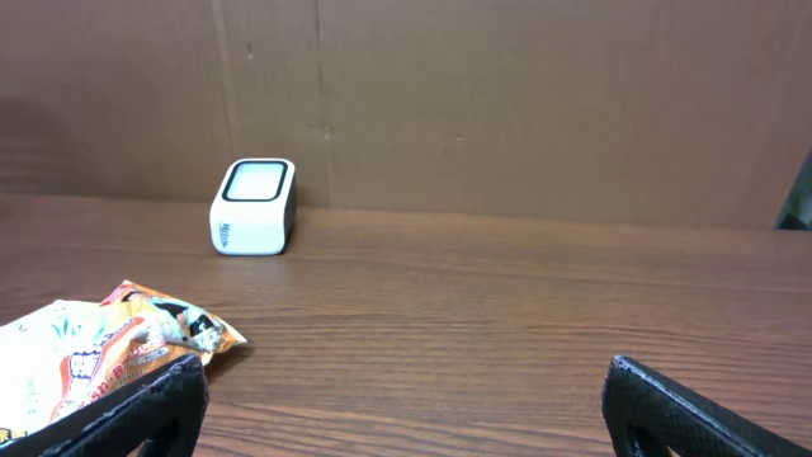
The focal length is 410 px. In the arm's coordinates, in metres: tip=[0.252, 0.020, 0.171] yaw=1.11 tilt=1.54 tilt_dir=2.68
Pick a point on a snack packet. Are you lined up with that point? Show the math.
Snack packet: pixel (83, 347)
Where the gripper would land if it went straight down: below the image
Error right in the image ~ -0.232 m
Error up in the image ~ 0.156 m
Image right, in the arm's axes = (cos(yaw), sin(yaw)) = (cos(1.11), sin(1.11)) = (0.445, 0.896)
Image up, in the arm's axes = (-sin(yaw), cos(yaw)) = (-0.896, 0.445)
Move = error right * image right + error up * image up = -0.232 * (0.445, 0.896) + 0.156 * (-0.896, 0.445) = (-0.243, -0.138) m
Goal = tip + move = (0.252, 0.020) + (-0.243, -0.138) = (0.009, -0.118) m
Length of the move = sqrt((-0.243)**2 + (-0.138)**2) = 0.279 m
Lined up (within 0.02 m)? 0.279 >= 0.02, so no
